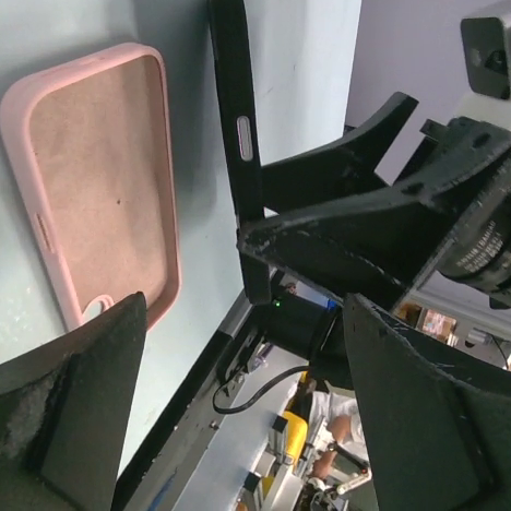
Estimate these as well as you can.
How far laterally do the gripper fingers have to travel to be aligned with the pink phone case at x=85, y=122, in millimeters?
Approximately 59 mm to the left.
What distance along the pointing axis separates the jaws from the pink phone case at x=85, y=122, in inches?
About 2.3 in, forward only.
